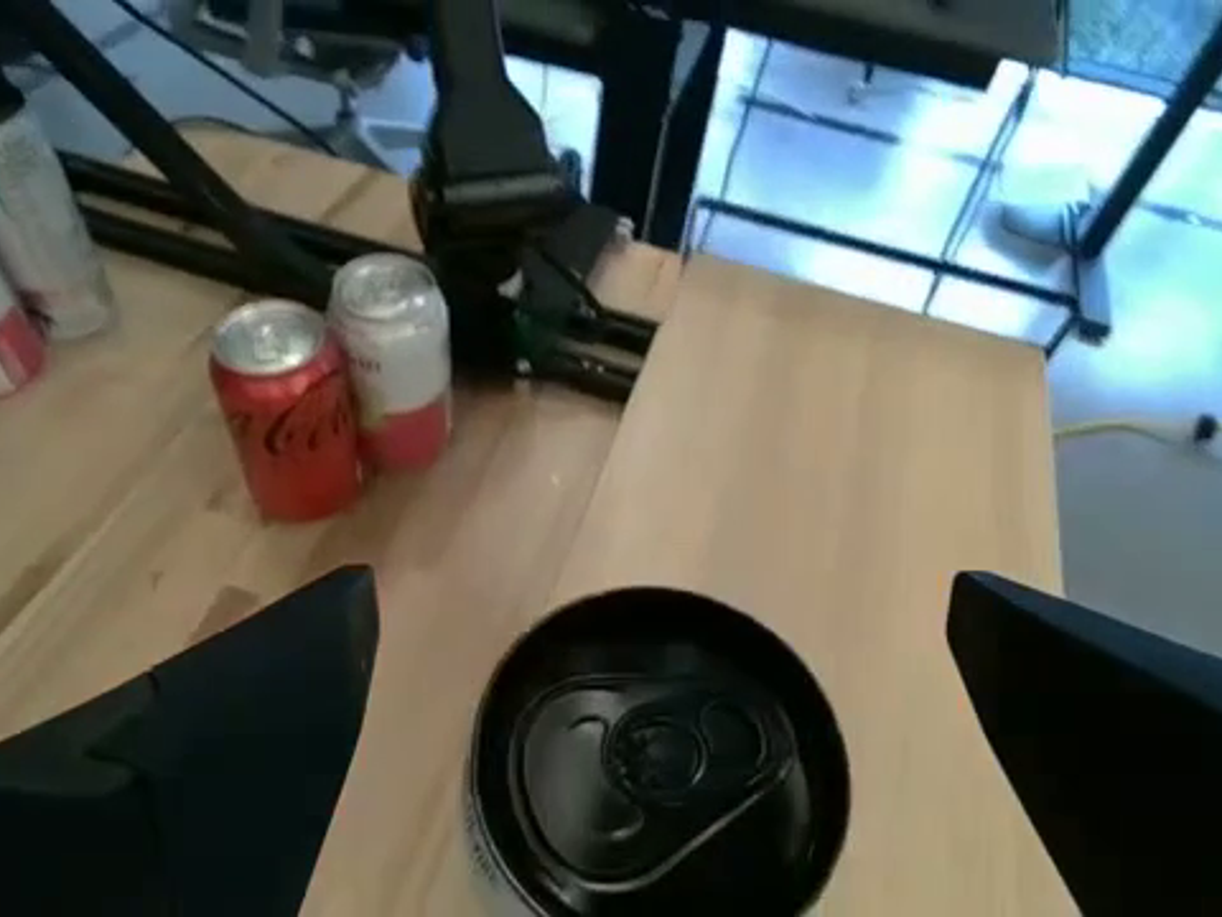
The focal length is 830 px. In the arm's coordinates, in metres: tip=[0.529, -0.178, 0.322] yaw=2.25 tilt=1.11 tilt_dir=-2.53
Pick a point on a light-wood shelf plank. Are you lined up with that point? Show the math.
Light-wood shelf plank: at (859, 485)
Going straight down, the gripper lands at: (655, 681)
Offset right in the picture: about 0.122 m
Offset up in the picture: about 0.177 m
Picture right, in the arm's axes = (cos(yaw), sin(yaw)) = (cos(2.25), sin(2.25)) = (-0.628, 0.778)
Picture up, in the arm's axes = (-sin(yaw), cos(yaw)) = (-0.778, -0.628)
Move = offset right * picture right + offset up * picture up = 0.122 * (-0.628, 0.778) + 0.177 * (-0.778, -0.628) = (-0.214, -0.016) m
New position = tip + move = (0.529, -0.178) + (-0.214, -0.016) = (0.315, -0.194) m
Length of the move = sqrt((-0.214)^2 + (-0.016)^2) = 0.215 m
Lined up (within 0.02 m)? 0.215 >= 0.02, so no
